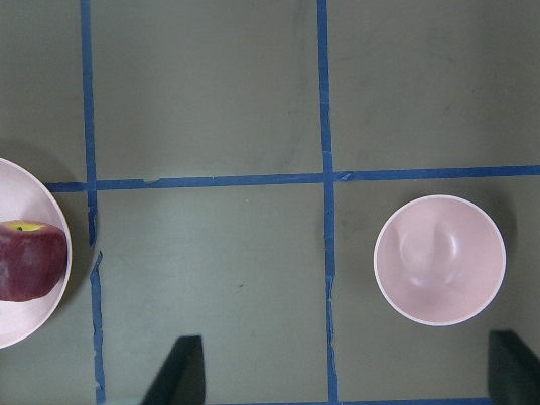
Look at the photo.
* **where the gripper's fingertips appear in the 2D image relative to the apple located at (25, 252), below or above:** Below.
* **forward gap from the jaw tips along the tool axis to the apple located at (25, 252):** 24.2 cm.
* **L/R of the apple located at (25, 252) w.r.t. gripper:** Left.
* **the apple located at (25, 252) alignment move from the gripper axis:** Left 26.1 cm; down 3.5 cm.
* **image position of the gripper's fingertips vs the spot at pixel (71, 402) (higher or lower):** Higher.
